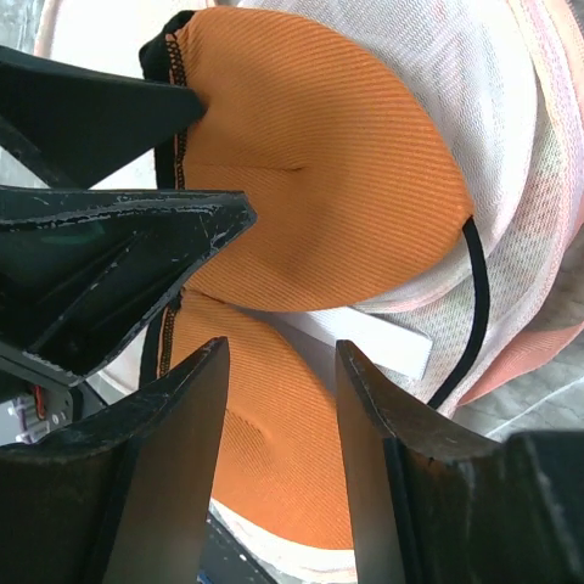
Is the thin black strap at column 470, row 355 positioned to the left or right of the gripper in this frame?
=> right
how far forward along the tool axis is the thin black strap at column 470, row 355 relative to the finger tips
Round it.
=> 0.01 metres
